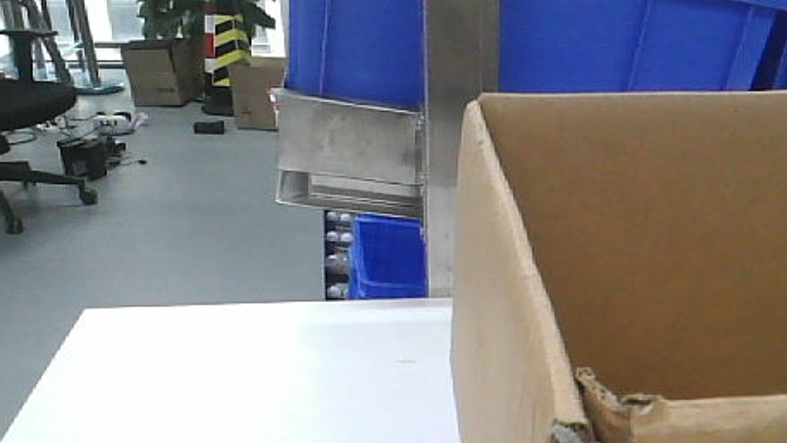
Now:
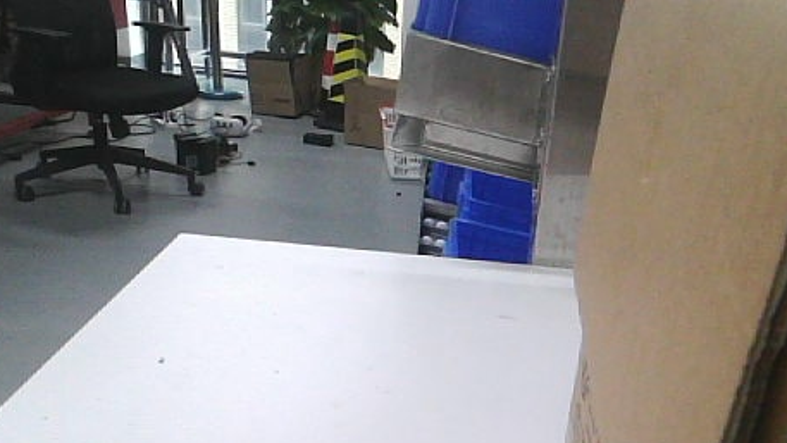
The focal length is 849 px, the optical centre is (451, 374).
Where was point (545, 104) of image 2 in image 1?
[420, 147]
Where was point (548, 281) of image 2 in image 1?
[443, 315]
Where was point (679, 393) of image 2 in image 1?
out of view
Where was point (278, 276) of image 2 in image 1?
[187, 344]
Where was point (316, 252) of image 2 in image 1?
[221, 311]
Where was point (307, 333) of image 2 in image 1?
[222, 406]
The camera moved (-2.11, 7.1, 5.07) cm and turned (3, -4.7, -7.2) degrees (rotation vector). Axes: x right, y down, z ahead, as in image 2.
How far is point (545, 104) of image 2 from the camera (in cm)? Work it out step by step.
In image 1: (420, 147)
Lens distortion: small
With the camera's turn undone = (420, 147) rotated by (-3, 4.7, 7.2) degrees = (515, 196)
Parallax in y = 196 - 104 = 92 px
Pixels from centre = 196 - 374 = -178 px
Depth = (focal length * move down - pixels from centre * move ahead) / parallax = (849 * 7.1 - (-178) * 5.07) / 92 = (6027.9 - (-902.46)) / 92 = 6930.36 / 92 = 75.3 cm
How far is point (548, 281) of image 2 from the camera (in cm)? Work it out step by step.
In image 1: (443, 315)
Lens distortion: small
With the camera's turn undone = (443, 315) rotated by (-3, 4.7, 7.2) degrees = (517, 363)
Parallax in y = 363 - 281 = 82 px
Pixels from centre = 363 - 374 = -11 px
Depth = (focal length * move down - pixels from centre * move ahead) / parallax = (849 * 7.1 - (-11) * 5.07) / 82 = (6027.9 - (-55.77)) / 82 = 6083.67 / 82 = 74.2 cm
